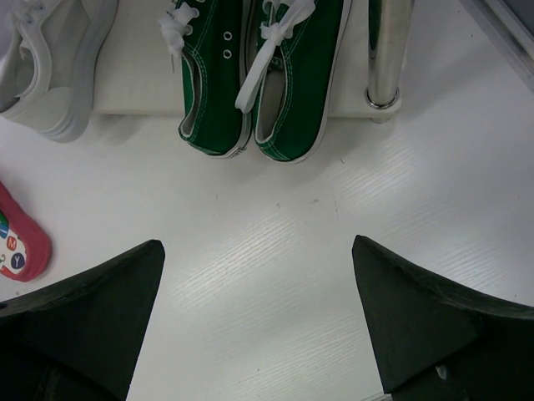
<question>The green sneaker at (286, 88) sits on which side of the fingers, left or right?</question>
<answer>The answer is right.</answer>
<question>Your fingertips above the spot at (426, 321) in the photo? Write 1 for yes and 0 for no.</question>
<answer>1.</answer>
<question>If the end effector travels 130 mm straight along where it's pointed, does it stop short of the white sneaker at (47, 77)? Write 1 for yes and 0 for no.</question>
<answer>1</answer>
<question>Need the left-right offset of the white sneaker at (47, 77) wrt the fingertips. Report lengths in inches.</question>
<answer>Estimate: 9.0 in left.</answer>
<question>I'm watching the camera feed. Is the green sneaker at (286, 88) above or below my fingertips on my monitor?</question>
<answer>In the shot, the green sneaker at (286, 88) is above the fingertips.</answer>
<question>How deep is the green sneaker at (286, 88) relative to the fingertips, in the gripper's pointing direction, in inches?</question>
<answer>6.9 in along the approach axis.</answer>
